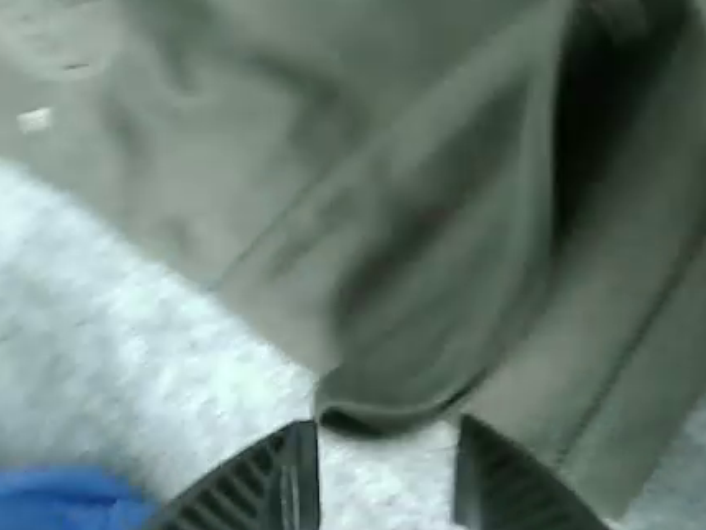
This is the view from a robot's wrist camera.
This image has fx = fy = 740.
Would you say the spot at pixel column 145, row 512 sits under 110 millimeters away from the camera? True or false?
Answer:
False
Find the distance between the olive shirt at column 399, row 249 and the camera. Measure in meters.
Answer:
0.184 meters
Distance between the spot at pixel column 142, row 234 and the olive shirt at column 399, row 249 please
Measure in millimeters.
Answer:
71 millimeters
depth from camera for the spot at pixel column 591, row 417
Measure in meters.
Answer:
0.175 meters
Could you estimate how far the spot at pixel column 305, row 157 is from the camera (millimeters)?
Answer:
185 millimeters
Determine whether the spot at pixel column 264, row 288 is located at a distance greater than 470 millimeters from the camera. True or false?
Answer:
False
